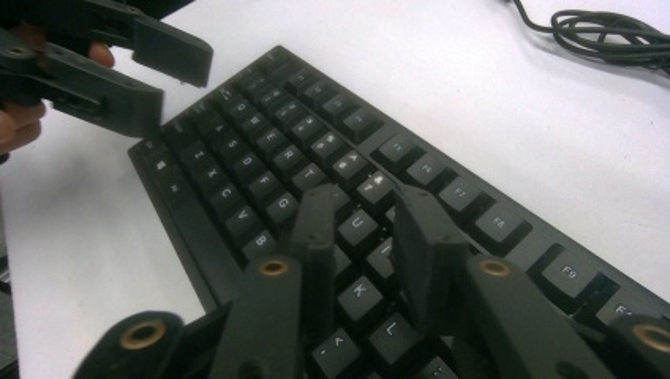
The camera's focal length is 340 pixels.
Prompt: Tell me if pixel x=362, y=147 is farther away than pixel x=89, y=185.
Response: No.

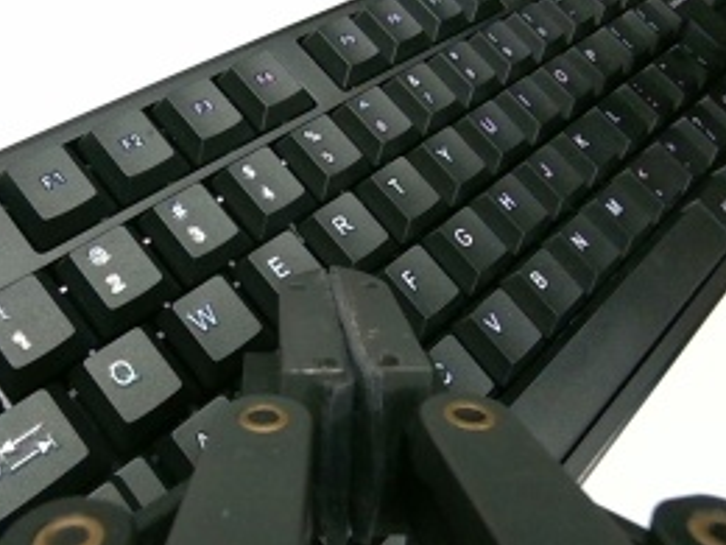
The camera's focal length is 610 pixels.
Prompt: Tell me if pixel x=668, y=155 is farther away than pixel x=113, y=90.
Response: Yes.

